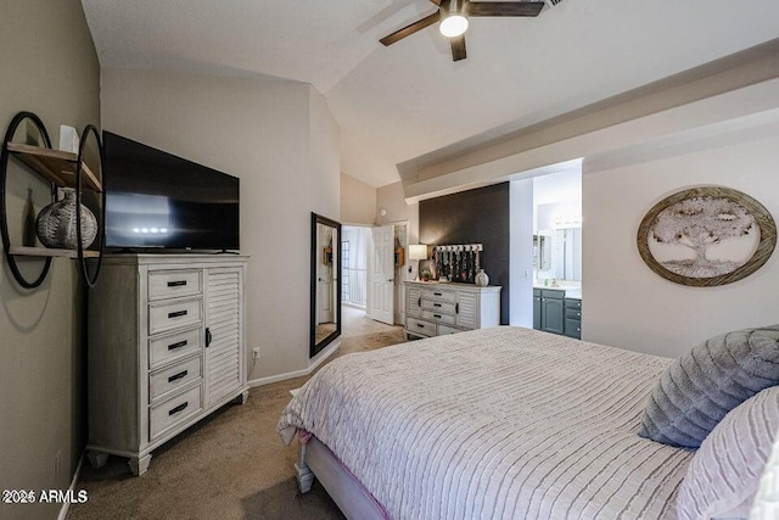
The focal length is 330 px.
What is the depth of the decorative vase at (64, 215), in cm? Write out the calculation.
Edges: (35, 224), (98, 224)
Actual size: about 25.2 cm
Size in pixels = 98 - 35 = 63 px
Distance from the camera = focal length * actual size / size in pixels = 330 * 25.2 / 63 = 132.0 cm
